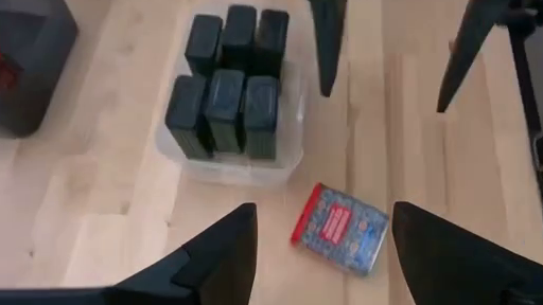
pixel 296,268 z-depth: 35.1 centimeters
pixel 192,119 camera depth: 32.2 centimeters
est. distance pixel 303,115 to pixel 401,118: 12.3 centimeters
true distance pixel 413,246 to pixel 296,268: 28.0 centimeters
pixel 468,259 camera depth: 6.5 centimeters
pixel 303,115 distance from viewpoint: 42.2 centimeters
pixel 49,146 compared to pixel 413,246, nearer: Pixel 413,246
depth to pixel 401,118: 42.3 centimeters
